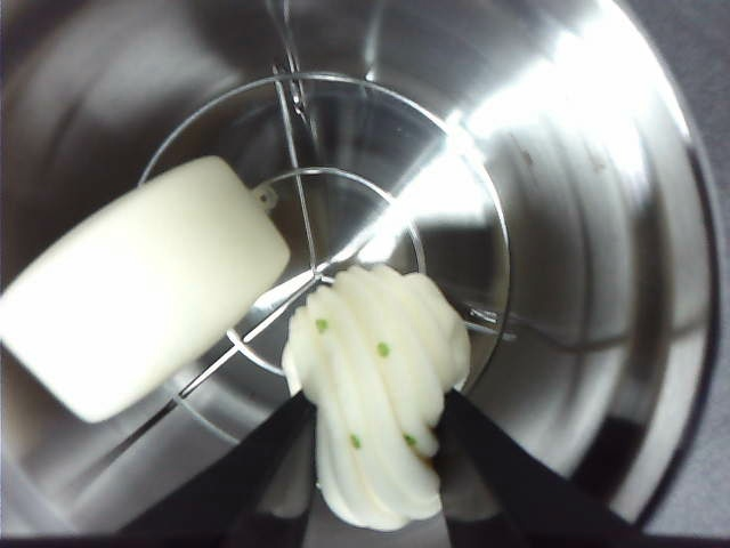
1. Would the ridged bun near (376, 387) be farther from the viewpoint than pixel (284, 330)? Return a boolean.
false
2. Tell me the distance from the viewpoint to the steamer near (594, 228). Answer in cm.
roughly 14cm
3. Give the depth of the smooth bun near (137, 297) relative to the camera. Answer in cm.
roughly 10cm
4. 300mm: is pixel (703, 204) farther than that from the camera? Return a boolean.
false
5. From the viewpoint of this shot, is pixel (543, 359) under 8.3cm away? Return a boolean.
false
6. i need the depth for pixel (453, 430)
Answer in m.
roughly 0.10m
